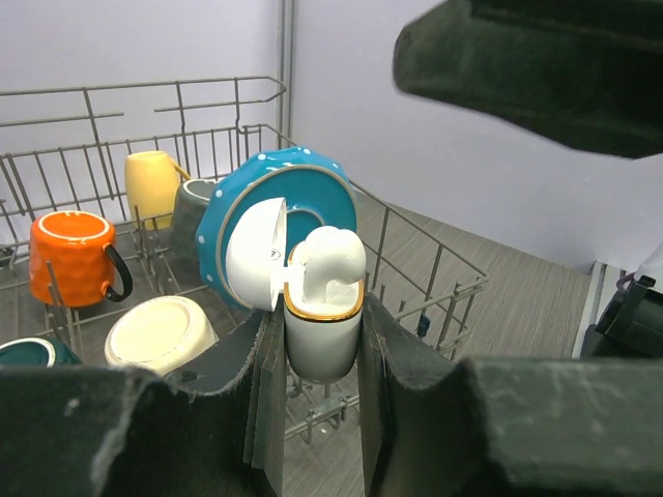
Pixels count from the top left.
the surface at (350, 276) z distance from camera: 4.4in
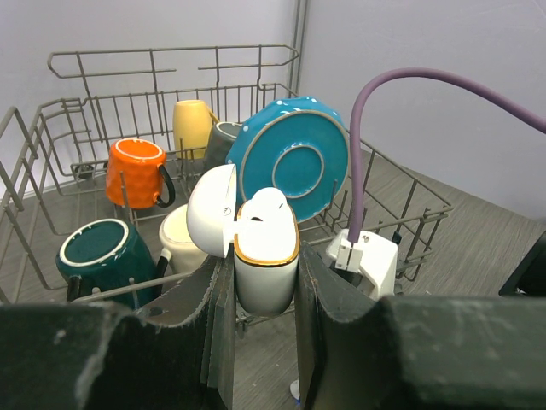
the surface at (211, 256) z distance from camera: 4.7in
